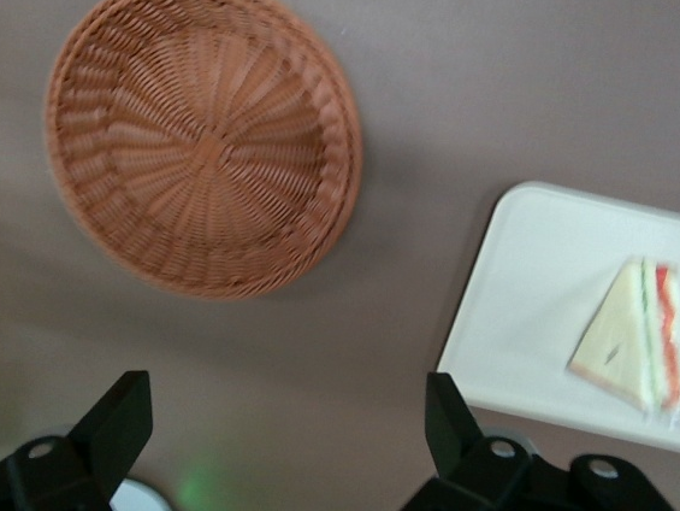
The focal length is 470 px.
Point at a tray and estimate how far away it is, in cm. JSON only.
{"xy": [540, 295], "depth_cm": 50.3}
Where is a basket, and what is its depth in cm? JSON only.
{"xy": [205, 137], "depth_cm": 46.0}
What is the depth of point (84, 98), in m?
0.432
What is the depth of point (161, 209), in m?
0.488
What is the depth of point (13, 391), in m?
0.606
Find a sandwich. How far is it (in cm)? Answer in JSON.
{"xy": [637, 336], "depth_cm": 44.4}
